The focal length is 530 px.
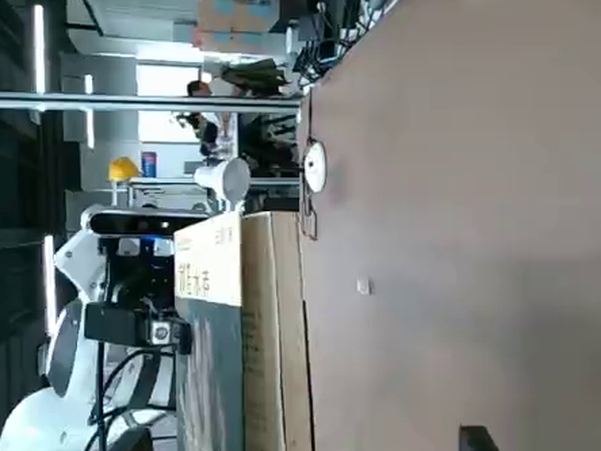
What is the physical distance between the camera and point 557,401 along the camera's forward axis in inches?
20.02

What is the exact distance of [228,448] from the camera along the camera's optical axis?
21.4 cm

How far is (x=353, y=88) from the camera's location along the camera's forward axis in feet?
3.878

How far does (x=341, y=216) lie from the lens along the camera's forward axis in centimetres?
129.5

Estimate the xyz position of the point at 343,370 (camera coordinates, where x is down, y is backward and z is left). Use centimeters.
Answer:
(36.6, -130.7, -10.9)

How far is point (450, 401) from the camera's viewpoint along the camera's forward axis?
29.05 inches

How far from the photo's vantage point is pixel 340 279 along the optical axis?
1.306 m

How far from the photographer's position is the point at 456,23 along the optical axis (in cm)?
71.6

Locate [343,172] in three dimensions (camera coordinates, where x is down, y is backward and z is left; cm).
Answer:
(-12.7, -127.6, -10.6)

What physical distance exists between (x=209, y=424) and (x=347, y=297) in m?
1.023

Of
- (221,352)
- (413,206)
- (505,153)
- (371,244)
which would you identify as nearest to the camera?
(221,352)

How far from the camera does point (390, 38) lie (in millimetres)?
955

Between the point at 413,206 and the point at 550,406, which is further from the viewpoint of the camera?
the point at 413,206

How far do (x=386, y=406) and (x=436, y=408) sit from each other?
23.2 centimetres

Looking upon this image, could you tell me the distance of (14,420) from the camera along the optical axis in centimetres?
75.1

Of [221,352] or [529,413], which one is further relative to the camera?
[529,413]

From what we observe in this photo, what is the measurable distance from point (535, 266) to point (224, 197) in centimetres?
89.1

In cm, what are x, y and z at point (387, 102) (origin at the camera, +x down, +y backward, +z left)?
(-22.8, -97.4, -16.4)

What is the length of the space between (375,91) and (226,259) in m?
0.880

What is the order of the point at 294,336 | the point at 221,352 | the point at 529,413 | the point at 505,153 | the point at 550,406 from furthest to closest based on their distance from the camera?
the point at 505,153, the point at 529,413, the point at 550,406, the point at 221,352, the point at 294,336

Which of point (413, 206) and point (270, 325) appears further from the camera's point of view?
point (413, 206)

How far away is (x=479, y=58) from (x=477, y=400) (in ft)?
1.448

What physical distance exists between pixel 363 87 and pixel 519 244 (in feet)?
2.088
